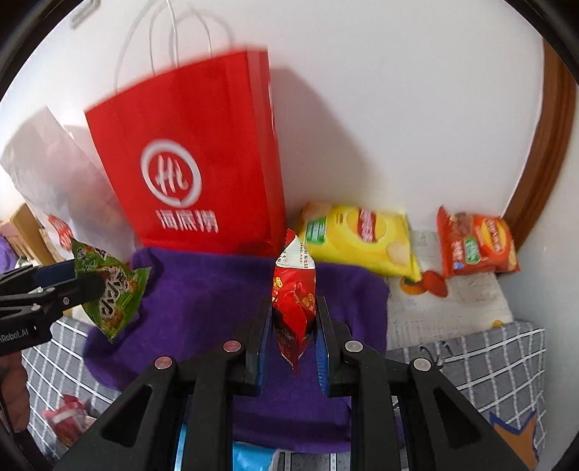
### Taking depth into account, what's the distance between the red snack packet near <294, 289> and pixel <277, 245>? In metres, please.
Approx. 0.184 m

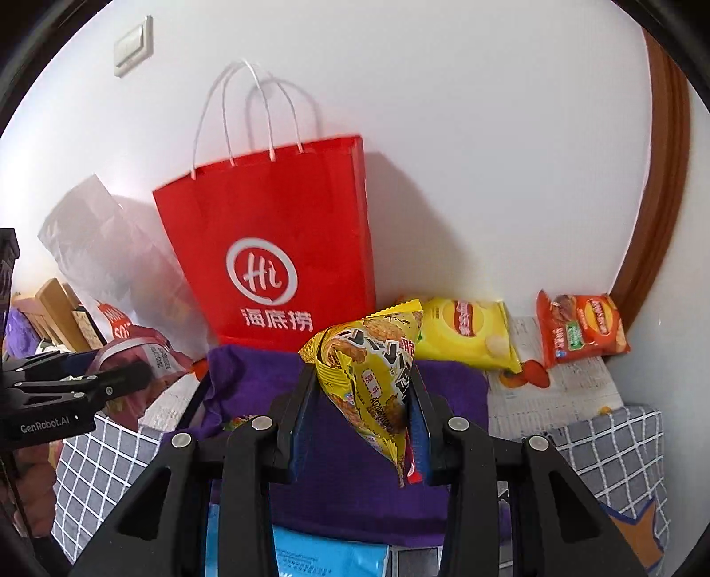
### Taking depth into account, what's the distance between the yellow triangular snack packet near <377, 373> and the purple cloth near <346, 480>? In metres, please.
Approx. 0.214 m

